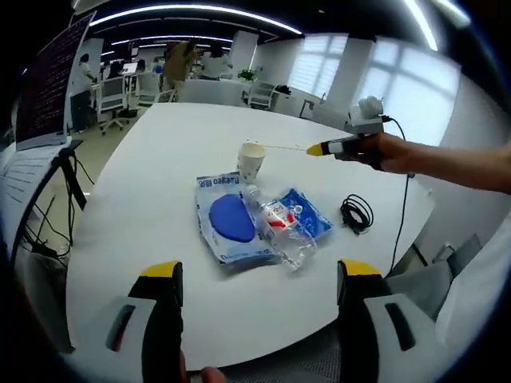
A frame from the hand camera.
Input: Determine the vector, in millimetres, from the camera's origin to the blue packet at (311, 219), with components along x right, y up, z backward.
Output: (108, -62, -340)
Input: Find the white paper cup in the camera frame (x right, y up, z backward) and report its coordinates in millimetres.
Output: (-20, 78, -369)
